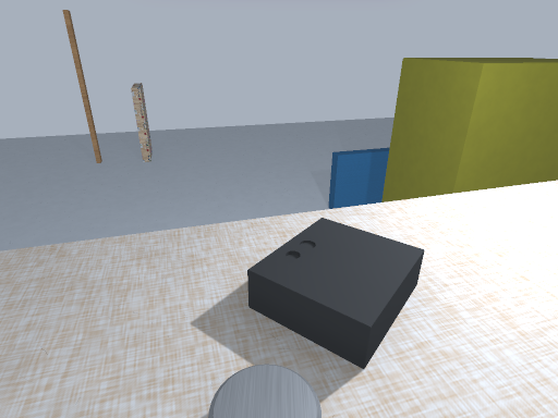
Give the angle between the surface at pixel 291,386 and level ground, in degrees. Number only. 0
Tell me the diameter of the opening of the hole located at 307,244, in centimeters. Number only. 2.1
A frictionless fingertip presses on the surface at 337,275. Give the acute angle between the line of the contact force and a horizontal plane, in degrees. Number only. 90
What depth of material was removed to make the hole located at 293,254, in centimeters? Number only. 0.5
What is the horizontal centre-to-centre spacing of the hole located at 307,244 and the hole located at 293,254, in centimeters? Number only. 3.1
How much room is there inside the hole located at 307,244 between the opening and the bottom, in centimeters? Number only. 0.3
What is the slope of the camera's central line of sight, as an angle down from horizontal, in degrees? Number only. 25
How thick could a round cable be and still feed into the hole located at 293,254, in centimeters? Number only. 1.8
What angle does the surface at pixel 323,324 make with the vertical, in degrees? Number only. 0
